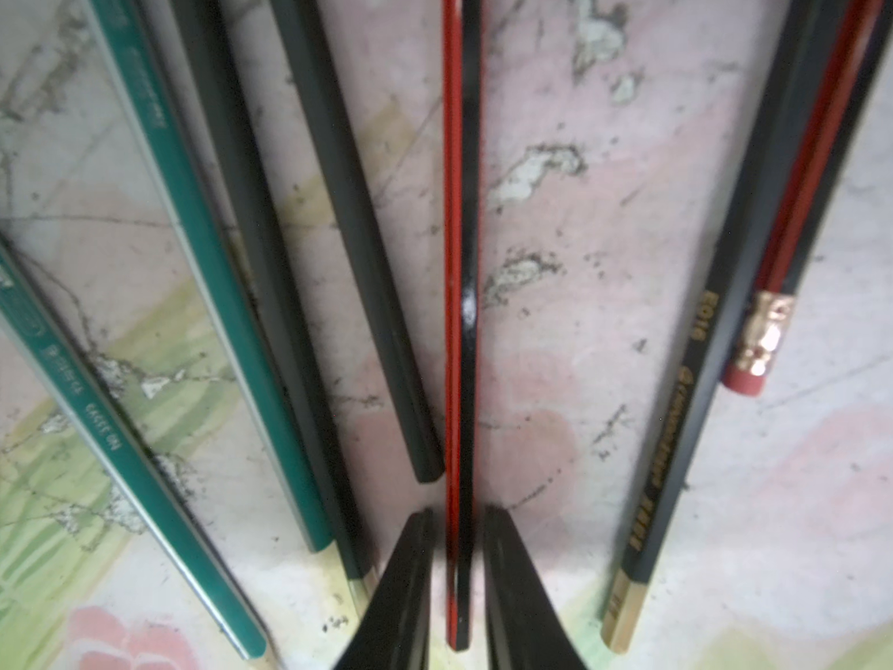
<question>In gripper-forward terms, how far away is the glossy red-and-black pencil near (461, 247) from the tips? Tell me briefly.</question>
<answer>0.5 cm from the fingertips.</answer>
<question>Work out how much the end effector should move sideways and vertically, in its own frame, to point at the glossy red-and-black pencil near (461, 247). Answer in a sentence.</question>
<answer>You'd move 0.1 cm to the right and 6.7 cm up.</answer>
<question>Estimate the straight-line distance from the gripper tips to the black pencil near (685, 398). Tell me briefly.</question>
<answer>6.0 cm away.</answer>
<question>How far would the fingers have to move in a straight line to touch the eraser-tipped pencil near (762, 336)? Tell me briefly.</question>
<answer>Around 7.7 cm to the eraser-tipped pencil near (762, 336).</answer>
